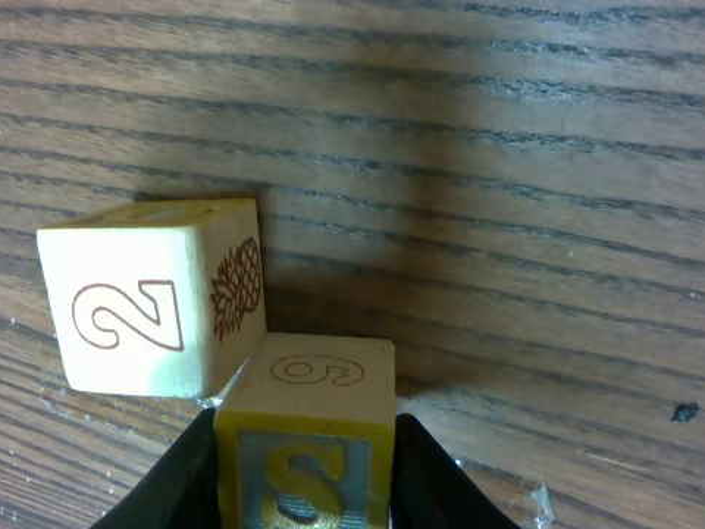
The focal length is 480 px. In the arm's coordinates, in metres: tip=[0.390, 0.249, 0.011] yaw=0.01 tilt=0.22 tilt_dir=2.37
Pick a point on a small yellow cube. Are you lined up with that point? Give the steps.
Small yellow cube: at (303, 419)
Where the gripper would land: (320, 437)
Offset right in the picture ~ -0.001 m
Offset up in the picture ~ 0.015 m
Picture right, in the arm's axes = (cos(yaw), sin(yaw)) = (cos(0.01), sin(0.01)) = (1.000, 0.010)
Picture up, in the arm's axes = (-sin(yaw), cos(yaw)) = (-0.010, 1.000)
Move = offset right * picture right + offset up * picture up = -0.001 * (1.000, 0.010) + 0.015 * (-0.010, 1.000) = (-0.001, 0.015) m
New position = tip + move = (0.390, 0.249) + (-0.001, 0.015) = (0.389, 0.264) m
Length of the move = sqrt((-0.001)**2 + 0.015**2) = 0.015 m
Lined up (within 0.02 m)? 0.015 < 0.02, so yes
